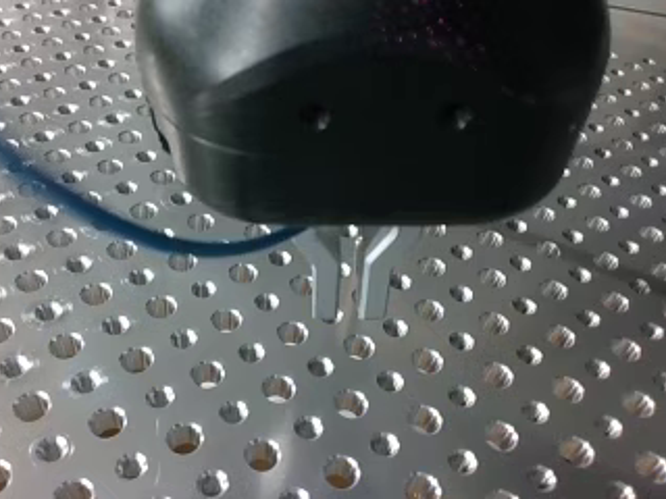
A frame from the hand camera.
Q1. does the perforated metal bench seen at (163,416) sit further than 4.6 inches away from the lens
(Y/N)
A1. Y

Q2. does the spot at (419,346) sit further than 14 inches away from the lens
(Y/N)
A2. N

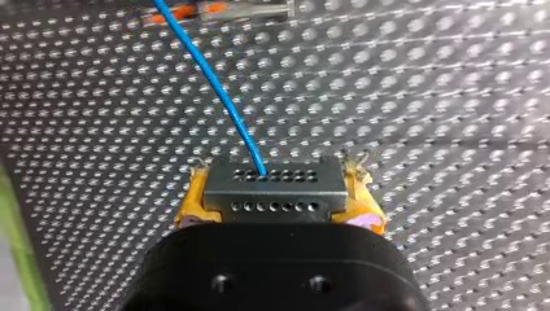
Q3. does the spot at (448,13) sit further than 6.3 inches away from the lens
(Y/N)
A3. Y

Q4. does the spot at (274,258) sit further than 8 inches away from the lens
(Y/N)
A4. N

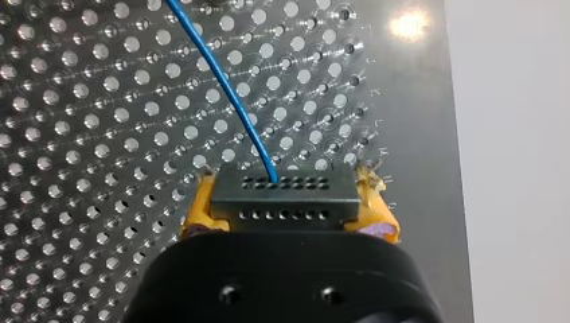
Q5. does the spot at (315,140) sit further than 6 inches away from the lens
(Y/N)
A5. Y

Q6. does the bench seen at (86,135) sit further than 7 inches away from the lens
(Y/N)
A6. Y

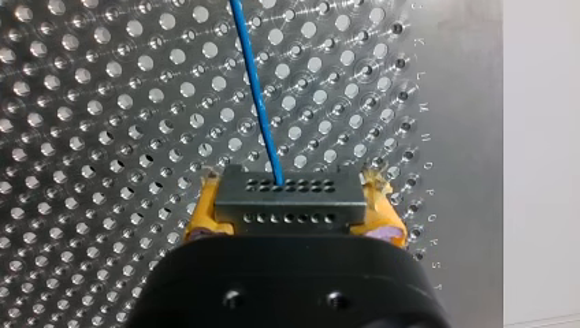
Q7. does the tabletop seen at (103,103) sit further than 7 inches away from the lens
(Y/N)
A7. Y

Q8. does the spot at (237,118) sit further than 21 inches away from the lens
(Y/N)
A8. N

